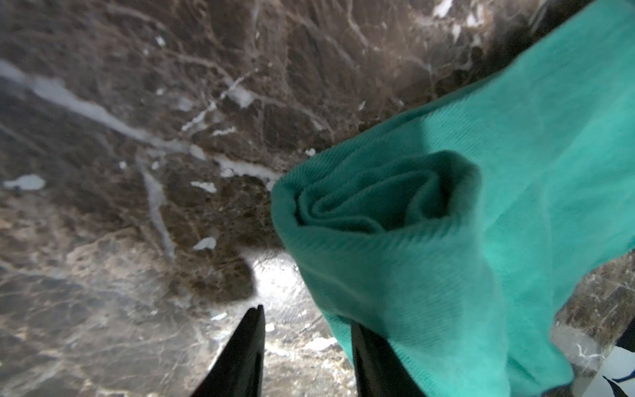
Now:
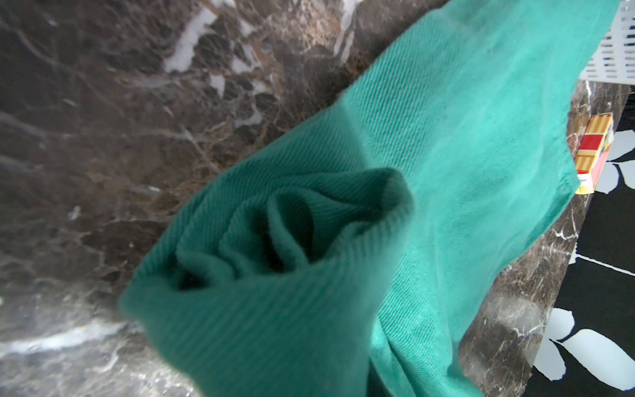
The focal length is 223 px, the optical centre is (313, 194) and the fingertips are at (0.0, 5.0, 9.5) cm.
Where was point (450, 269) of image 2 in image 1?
[555, 250]
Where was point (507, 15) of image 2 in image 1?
out of view
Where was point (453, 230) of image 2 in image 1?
[563, 213]
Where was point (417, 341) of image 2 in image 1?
[526, 304]
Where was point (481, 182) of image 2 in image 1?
[601, 171]
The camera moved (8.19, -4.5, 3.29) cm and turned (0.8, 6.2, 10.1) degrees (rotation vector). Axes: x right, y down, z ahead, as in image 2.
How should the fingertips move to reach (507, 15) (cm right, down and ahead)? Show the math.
Match in image 1: out of view, so can't triangulate
Estimated depth ≈ 13.2 cm
Right of the camera ≈ 11.6 cm
Down from the camera ≈ -9.9 cm
Offset = (right, down, depth) − fingertips = (11.6, -9.9, 13.2) − (0.0, 5.0, 9.5) = (11.6, -14.9, 3.7) cm
Between the fingers? no
